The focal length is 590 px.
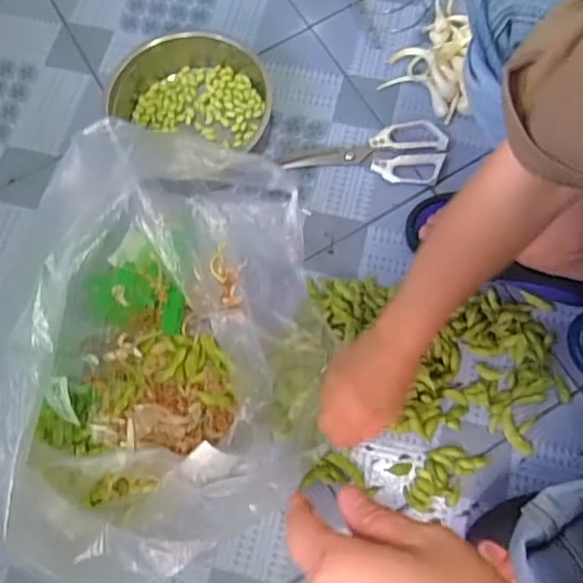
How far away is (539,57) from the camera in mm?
365

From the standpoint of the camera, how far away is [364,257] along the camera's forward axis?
743 millimetres

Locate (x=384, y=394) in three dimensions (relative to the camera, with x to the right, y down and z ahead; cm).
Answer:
(8.3, 9.1, 53.3)

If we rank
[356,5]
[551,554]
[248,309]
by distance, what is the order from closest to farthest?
[551,554], [248,309], [356,5]

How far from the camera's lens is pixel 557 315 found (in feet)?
2.29

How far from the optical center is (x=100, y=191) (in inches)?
23.00

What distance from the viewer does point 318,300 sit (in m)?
0.71

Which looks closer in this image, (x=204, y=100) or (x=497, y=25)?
(x=497, y=25)

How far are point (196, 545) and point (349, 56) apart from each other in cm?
64.2

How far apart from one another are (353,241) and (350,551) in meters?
0.54

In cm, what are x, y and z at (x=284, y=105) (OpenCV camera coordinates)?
(-1.0, -25.5, 79.8)

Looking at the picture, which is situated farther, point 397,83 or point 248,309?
point 397,83

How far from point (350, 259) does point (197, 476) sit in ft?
1.02

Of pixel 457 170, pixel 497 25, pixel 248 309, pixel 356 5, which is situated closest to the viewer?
pixel 497 25

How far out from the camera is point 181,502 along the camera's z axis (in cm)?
56.3

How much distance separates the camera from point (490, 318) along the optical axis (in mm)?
691

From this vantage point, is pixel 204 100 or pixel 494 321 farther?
pixel 204 100

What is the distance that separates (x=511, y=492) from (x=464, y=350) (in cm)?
16.0

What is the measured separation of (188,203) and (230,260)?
87 millimetres

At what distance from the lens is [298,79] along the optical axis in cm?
81.1

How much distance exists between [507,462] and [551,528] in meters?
0.18

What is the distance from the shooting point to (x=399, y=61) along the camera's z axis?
80.2cm

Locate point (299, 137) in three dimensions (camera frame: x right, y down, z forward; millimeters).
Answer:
(11, -208, 789)
